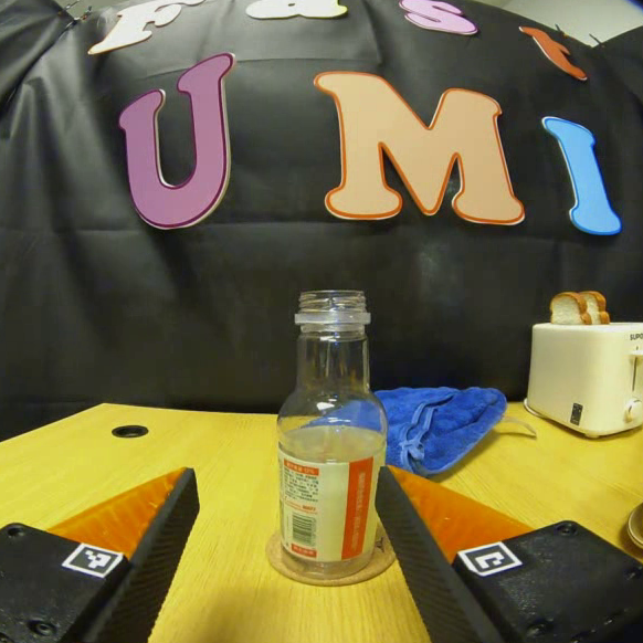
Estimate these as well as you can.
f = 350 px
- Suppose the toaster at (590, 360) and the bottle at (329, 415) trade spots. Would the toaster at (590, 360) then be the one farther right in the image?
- No
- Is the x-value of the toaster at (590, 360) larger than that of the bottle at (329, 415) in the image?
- Yes
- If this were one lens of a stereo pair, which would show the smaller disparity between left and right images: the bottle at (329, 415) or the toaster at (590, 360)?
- The toaster
